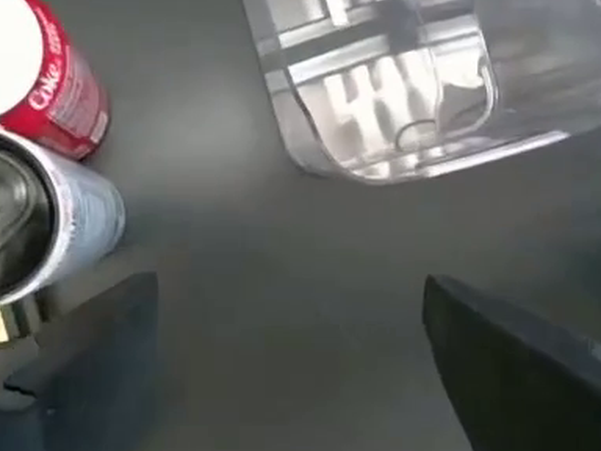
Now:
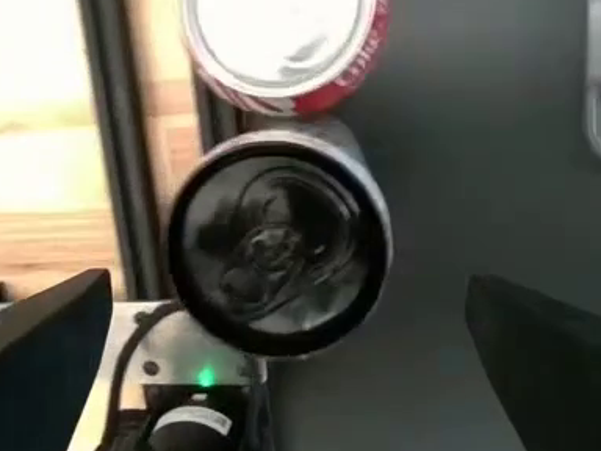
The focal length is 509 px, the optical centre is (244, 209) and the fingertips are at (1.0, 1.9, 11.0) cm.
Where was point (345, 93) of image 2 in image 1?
[46, 117]
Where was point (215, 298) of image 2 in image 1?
out of view
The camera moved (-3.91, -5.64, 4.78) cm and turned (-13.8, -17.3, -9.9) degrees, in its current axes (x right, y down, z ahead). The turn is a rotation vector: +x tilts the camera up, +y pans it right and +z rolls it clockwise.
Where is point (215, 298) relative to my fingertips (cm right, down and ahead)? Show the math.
Same point in image 1: out of view, so can't triangulate
Depth by eye ≈ 12.4 cm
Right of the camera = (x - centre x) × depth / focal length = (215 - 244) × 12.4 / 509 = -0.7 cm
Down from the camera = (y - centre y) × depth / focal length = (298 - 209) × 12.4 / 509 = 2.2 cm
Offset = (right, down, depth) - fingertips = (-0.7, 2.2, 12.4) - (1.0, 1.9, 11.0) = (-1.7, 0.3, 1.4) cm
Between the fingers? maybe
